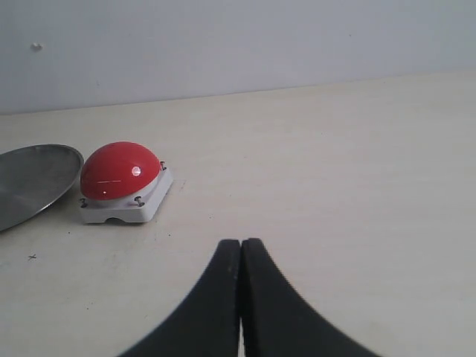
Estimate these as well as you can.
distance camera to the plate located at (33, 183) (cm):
51.7
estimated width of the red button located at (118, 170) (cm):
10.6
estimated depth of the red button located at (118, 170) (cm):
40.4
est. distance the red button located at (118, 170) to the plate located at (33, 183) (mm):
192
